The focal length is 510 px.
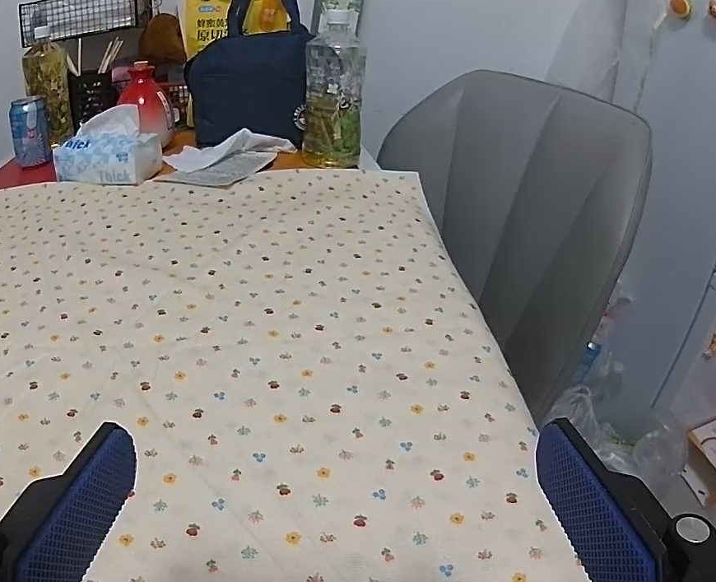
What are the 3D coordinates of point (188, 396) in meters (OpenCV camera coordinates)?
(-0.113, 0.071, 0.320)

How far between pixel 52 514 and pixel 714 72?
3.990 ft

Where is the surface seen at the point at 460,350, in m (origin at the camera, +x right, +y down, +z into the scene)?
(0.080, 0.046, 0.386)

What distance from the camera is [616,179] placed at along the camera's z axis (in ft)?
1.96

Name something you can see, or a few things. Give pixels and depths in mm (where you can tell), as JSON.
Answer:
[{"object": "crumpled white paper", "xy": [221, 152], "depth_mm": 714}, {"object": "clear green-label bottle", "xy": [333, 104]}, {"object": "flower-print cloth", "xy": [186, 351], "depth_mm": 359}, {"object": "blue-white tissue box", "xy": [108, 157], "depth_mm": 595}]

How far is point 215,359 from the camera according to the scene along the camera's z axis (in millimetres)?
354

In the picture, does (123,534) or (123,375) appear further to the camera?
(123,375)

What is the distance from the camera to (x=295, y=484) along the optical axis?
270 millimetres

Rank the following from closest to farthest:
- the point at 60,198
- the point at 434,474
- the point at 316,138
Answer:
the point at 434,474, the point at 60,198, the point at 316,138

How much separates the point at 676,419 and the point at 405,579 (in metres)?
1.20

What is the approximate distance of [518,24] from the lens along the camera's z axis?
105.7 cm

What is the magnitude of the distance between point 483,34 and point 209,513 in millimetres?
1152

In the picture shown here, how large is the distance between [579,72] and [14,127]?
4.043 feet

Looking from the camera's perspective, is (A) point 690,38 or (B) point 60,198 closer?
(B) point 60,198

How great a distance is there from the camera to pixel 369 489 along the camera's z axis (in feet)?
0.89

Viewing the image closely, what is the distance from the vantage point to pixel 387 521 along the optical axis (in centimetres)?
25.4

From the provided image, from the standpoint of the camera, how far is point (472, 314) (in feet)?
1.42

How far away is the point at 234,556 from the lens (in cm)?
22.6
